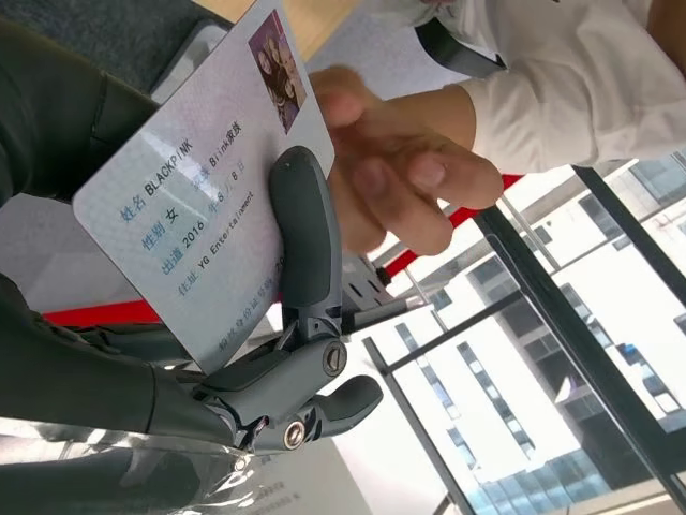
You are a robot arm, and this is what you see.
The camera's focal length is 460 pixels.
pixel <591, 48> distance to camera	614 mm.
d(pixel <591, 48>, pixel <659, 445>)	2041 mm.
pixel <681, 452> observed depth	2014 mm.
